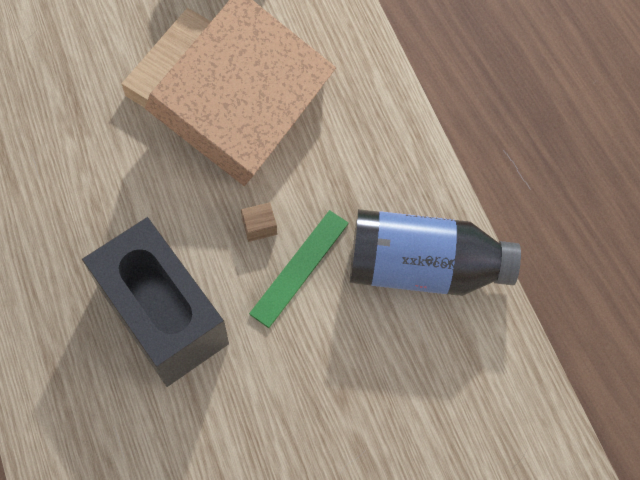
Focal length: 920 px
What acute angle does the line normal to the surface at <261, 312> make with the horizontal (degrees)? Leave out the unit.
89
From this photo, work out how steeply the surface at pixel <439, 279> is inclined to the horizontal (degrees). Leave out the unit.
61
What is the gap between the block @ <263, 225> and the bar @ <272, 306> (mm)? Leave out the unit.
20
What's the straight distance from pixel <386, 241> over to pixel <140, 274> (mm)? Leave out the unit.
174
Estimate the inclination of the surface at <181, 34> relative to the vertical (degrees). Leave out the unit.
90
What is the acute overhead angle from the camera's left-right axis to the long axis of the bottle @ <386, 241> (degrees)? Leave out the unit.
6
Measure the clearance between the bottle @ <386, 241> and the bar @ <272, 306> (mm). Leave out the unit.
9
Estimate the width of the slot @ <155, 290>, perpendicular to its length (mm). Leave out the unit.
26
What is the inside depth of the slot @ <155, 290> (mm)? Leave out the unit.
34
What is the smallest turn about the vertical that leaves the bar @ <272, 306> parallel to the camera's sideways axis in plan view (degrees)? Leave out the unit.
55
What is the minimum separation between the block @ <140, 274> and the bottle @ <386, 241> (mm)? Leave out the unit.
93
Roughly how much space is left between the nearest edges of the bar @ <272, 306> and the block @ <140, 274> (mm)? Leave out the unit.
24
